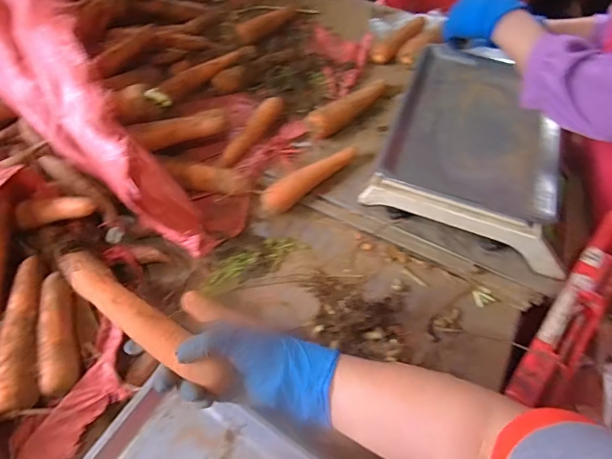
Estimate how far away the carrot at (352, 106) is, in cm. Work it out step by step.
Edge pixels: (308, 128), (388, 88)
Real size: about 17.1 cm
Size in the image = sqrt((388 - 308)^2 + (128 - 88)^2) = 89 px
Focal length: about 430 px
Depth = focal length * real size / size in the image = 430 * 17.1 / 89 = 82.6 cm
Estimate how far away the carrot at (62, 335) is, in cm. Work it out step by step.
Edge pixels: (53, 272), (60, 397)
Real size: about 16.2 cm
Size in the image = sqrt((60 - 53)^2 + (397 - 272)^2) = 125 px
Depth = focal length * real size / size in the image = 430 * 16.2 / 125 = 55.7 cm
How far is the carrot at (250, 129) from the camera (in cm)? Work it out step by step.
Edge pixels: (280, 97), (224, 167)
Real size: about 16.2 cm
Size in the image = sqrt((280 - 224)^2 + (167 - 97)^2) = 90 px
Depth = focal length * real size / size in the image = 430 * 16.2 / 90 = 77.4 cm
